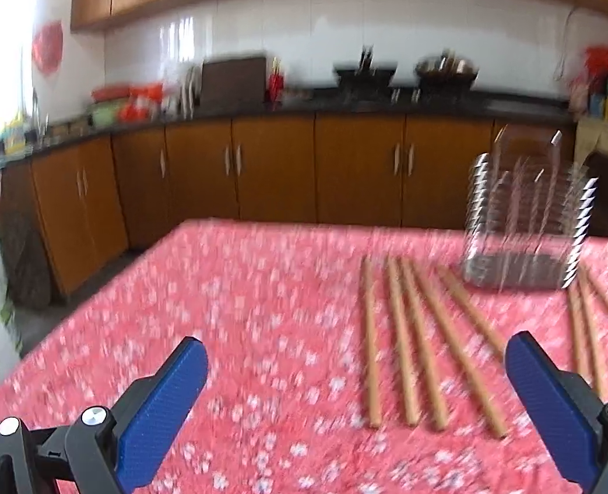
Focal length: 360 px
From the viewpoint of this photo, pixel 327,68 is 1.8 m away.
From the viewpoint of this photo, pixel 354,447 is 0.2 m away.
From the viewpoint of this photo, the counter @ 254,468 is 0.2 m away.
